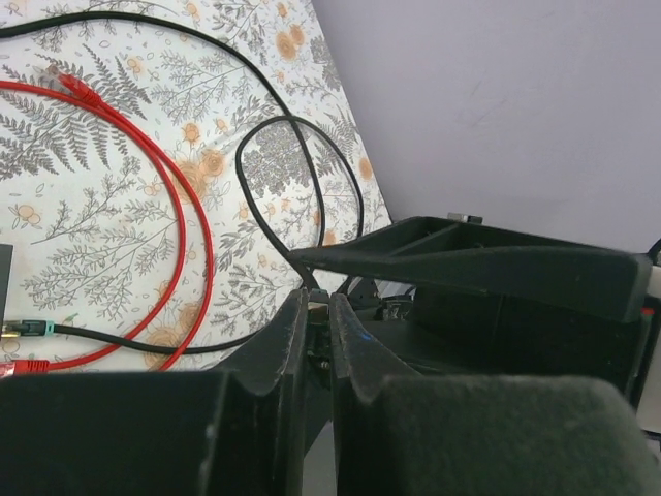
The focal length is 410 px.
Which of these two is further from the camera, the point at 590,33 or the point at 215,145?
the point at 590,33

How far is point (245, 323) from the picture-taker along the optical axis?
0.47m

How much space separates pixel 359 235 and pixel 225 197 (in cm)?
27.4

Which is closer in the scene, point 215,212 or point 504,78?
point 215,212

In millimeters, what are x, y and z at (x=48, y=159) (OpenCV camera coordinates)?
(-222, -75, 325)

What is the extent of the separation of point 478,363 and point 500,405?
0.15 metres

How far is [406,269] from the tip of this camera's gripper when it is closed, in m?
0.04

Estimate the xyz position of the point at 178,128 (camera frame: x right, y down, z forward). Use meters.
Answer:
(-0.152, -0.129, 0.424)

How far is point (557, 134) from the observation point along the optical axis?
0.60 meters

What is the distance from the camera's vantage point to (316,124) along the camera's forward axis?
61.8cm

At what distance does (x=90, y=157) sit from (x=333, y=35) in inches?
19.39

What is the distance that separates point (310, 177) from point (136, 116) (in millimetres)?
260

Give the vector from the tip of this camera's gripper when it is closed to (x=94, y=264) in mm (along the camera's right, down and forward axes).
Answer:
(-194, -7, 196)

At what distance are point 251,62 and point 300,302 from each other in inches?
18.74

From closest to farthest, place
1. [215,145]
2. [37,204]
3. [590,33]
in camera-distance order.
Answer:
[37,204] < [215,145] < [590,33]

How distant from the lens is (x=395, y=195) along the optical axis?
2.577ft

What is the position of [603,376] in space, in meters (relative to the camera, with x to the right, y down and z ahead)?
(0.100, 0.044, 0.142)

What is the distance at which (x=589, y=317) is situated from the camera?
0.479ft

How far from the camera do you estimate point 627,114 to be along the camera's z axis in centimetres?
54.4

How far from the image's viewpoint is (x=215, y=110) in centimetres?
46.6

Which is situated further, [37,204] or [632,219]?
[632,219]

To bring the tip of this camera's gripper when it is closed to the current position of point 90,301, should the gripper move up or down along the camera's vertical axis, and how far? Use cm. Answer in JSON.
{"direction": "down", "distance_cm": 2.4}

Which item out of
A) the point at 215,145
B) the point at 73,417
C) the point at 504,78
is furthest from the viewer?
the point at 504,78

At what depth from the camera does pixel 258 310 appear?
0.48 meters

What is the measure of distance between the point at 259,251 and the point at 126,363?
0.20 meters

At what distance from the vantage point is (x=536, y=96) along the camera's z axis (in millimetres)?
589

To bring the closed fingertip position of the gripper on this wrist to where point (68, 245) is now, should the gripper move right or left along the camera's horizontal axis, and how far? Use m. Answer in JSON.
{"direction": "left", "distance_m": 0.208}
